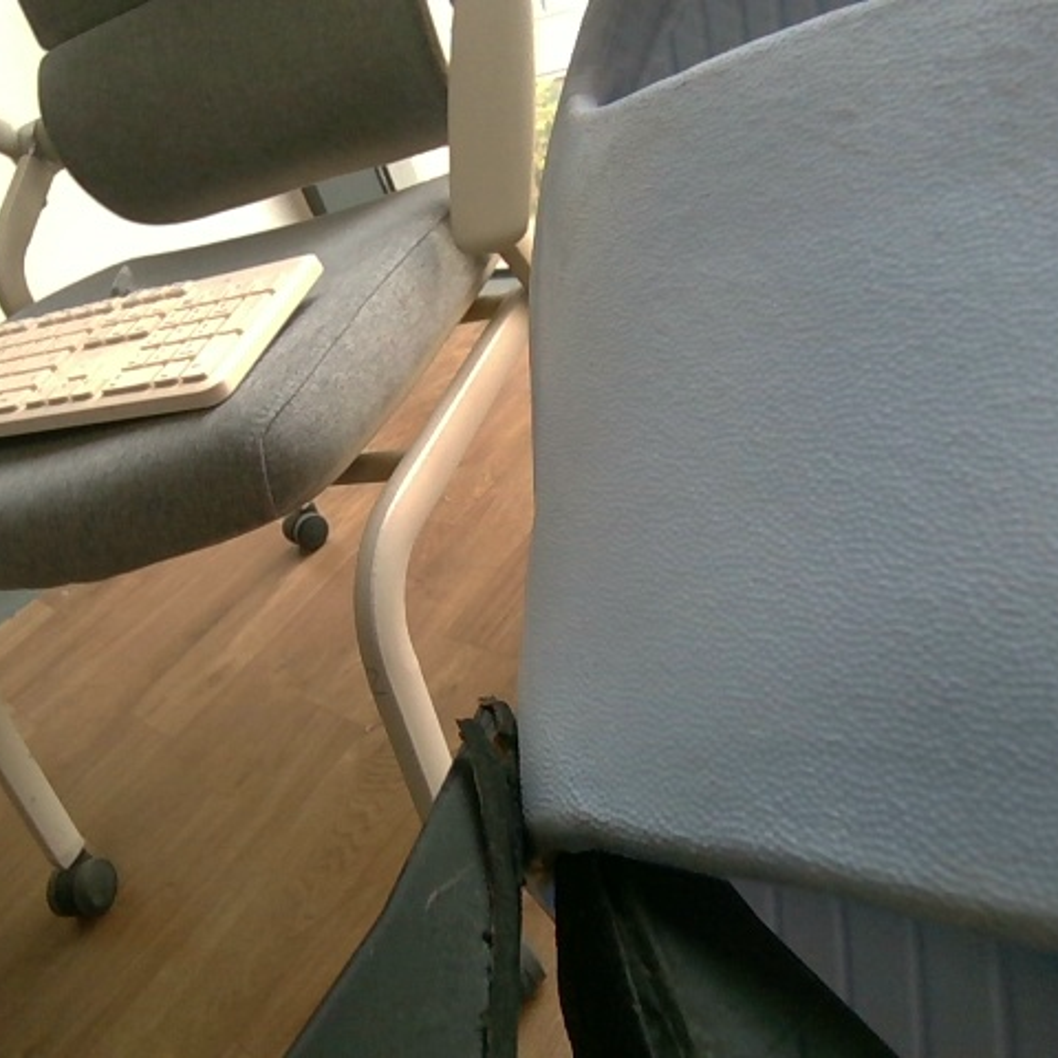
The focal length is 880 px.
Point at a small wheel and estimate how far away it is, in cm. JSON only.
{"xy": [82, 891], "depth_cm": 84.1}
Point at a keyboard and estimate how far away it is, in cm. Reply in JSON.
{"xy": [87, 351], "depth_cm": 54.2}
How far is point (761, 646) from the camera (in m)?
0.065
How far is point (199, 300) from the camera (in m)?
0.547
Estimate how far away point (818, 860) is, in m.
0.060
